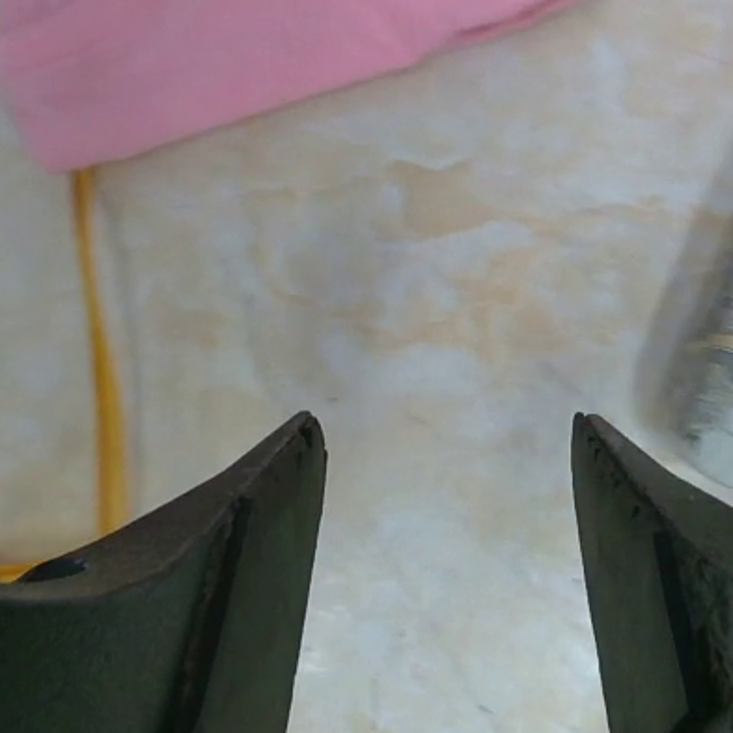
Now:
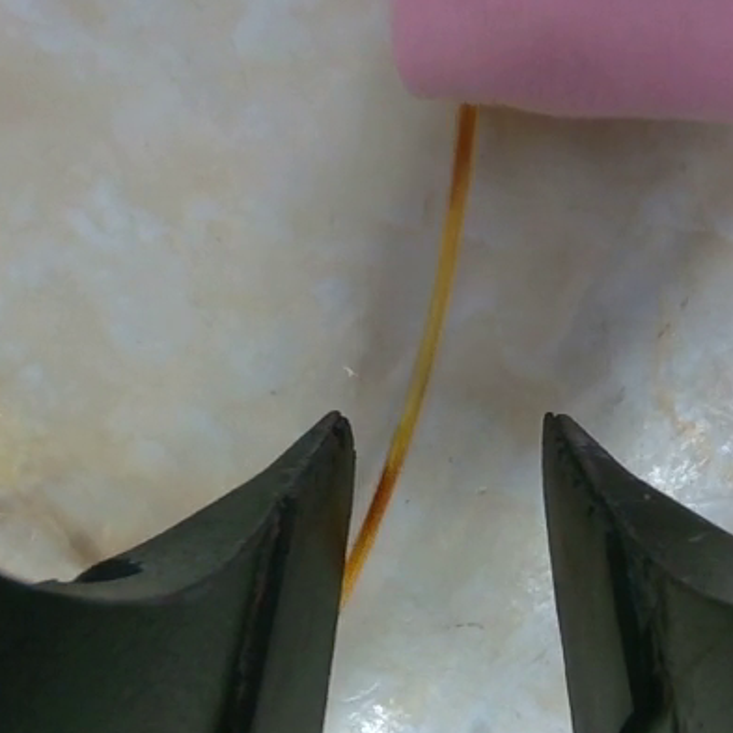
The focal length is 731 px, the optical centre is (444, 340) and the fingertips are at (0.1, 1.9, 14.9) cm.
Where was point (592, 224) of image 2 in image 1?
[191, 213]
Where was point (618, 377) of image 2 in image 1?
[245, 288]
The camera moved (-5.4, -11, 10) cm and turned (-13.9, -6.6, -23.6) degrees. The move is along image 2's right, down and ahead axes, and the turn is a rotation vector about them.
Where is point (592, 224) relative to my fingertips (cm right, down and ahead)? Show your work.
In image 1: (191, 213)
Lens distortion: small
With the camera's turn undone = (191, 213) rotated by (13.9, 6.6, 23.6) degrees = (375, -53)
Shift in y = -53 - 224 = -277 px
Pixels from centre = -53 - 340 = -393 px
Depth = (focal length * move down - pixels from centre * move ahead) / shift = (731 * (-11) - (-393) * 10) / (-277) = (-8041 - (-3930)) / (-277) = -4111 / (-277) = 14.8 cm
Right of the camera = (x - centre x) * depth / focal length = (592 - 444) * 14.8 / 731 = 3.0 cm
Down from the camera = (y - centre y) * depth / focal length = (224 - 340) * 14.8 / 731 = -2.3 cm
From the fingertips = (right, down, depth) - fingertips = (3.0, -2.3, 14.8) - (0.1, 1.9, 14.9) = (2.9, -4.2, -0.1) cm
Is that point where the fingertips would close? no
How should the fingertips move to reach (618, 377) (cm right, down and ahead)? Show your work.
In image 1: (245, 288)
Lens distortion: small
With the camera's turn undone = (245, 288) rotated by (13.9, 6.6, 23.6) degrees = (398, 48)
Shift in y = 48 - 377 = -329 px
Pixels from centre = 48 - 340 = -292 px
Depth = (focal length * move down - pixels from centre * move ahead) / shift = (731 * (-11) - (-292) * 10) / (-329) = (-8041 - (-2920)) / (-329) = -5121 / (-329) = 15.6 cm
Right of the camera = (x - centre x) * depth / focal length = (618 - 444) * 15.6 / 731 = 3.7 cm
Down from the camera = (y - centre y) * depth / focal length = (377 - 340) * 15.6 / 731 = 0.8 cm
From the fingertips = (right, down, depth) - fingertips = (3.7, 0.8, 15.6) - (0.1, 1.9, 14.9) = (3.6, -1.1, 0.7) cm
Is that point where the fingertips would close? maybe
